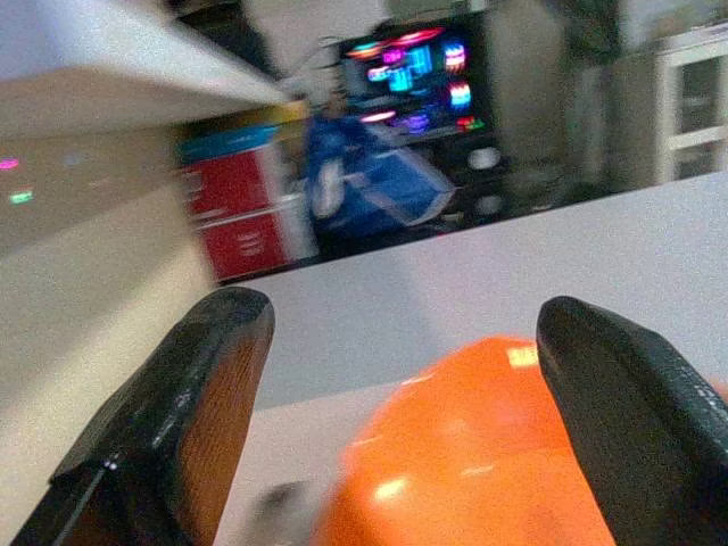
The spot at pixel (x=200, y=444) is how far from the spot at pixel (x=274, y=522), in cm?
About 25.8 cm apart.
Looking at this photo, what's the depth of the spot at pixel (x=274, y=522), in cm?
I'd estimate 28.4 cm.
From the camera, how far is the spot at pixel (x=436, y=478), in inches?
The depth is 10.4 in.
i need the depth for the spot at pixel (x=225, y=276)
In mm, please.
The camera is 816 mm from the spot at pixel (x=225, y=276).
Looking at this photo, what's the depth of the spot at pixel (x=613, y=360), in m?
That's 0.073 m.
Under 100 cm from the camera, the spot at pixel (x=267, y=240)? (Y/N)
Y
